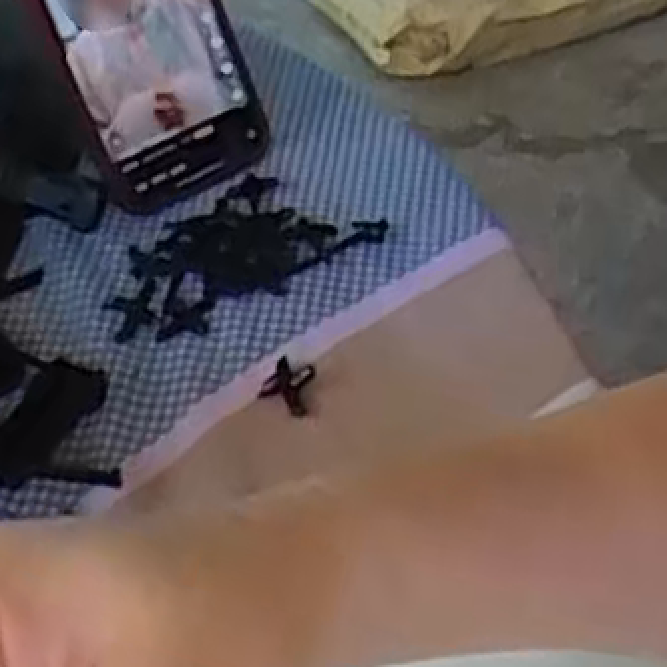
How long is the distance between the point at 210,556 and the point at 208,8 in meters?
0.337

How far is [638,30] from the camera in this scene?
7.007 ft

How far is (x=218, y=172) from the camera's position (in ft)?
1.728

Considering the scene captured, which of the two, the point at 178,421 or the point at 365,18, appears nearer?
the point at 178,421

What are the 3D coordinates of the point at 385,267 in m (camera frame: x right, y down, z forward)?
(0.020, -0.025, 0.467)

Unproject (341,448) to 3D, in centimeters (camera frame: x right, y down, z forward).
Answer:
(0.3, 3.7, 40.0)

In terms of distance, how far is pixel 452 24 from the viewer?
6.600 ft

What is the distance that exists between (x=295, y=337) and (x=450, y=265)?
0.069 meters

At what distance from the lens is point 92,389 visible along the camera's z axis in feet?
1.409

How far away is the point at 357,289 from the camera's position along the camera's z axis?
46.2 cm

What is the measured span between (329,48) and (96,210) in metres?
1.817

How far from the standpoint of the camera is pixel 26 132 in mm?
564

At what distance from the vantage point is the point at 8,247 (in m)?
0.503

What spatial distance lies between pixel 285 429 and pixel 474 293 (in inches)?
3.89

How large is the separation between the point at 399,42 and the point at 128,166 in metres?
1.590

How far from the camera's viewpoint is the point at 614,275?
5.348 ft

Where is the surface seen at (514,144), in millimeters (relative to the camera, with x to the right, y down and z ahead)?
(298, -311, 1965)

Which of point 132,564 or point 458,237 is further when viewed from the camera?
point 458,237

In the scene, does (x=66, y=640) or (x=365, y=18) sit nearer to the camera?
(x=66, y=640)

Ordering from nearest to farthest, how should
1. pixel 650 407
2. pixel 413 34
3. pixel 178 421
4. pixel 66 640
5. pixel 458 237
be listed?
pixel 66 640 → pixel 650 407 → pixel 178 421 → pixel 458 237 → pixel 413 34

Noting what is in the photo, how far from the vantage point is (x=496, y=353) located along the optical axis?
43.7cm

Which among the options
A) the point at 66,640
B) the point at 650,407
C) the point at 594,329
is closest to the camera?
the point at 66,640

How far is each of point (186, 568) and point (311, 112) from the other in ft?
1.171
